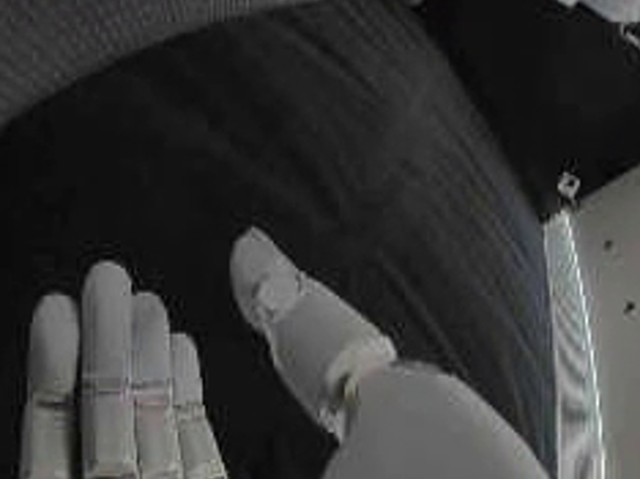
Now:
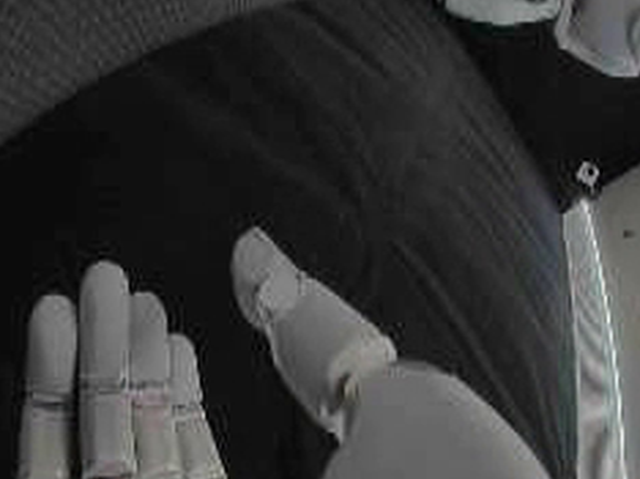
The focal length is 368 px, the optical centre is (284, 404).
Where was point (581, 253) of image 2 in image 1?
[561, 265]
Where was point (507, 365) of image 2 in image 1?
[487, 377]
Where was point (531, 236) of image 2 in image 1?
[512, 248]
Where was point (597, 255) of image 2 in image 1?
[578, 268]
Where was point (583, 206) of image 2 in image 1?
[564, 218]
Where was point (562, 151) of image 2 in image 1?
[542, 163]
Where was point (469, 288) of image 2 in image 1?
[448, 300]
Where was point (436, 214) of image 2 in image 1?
[415, 226]
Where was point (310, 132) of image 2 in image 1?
[288, 142]
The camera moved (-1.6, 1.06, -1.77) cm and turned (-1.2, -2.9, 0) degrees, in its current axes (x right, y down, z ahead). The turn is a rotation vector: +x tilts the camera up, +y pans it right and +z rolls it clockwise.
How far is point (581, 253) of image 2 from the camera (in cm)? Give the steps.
In image 1: (561, 265)
Lens distortion: too large to triangulate
Depth by eye ≈ 205.0 cm
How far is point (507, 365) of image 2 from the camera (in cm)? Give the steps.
In image 1: (487, 377)
Lens distortion: too large to triangulate
Depth by eye ≈ 128.9 cm
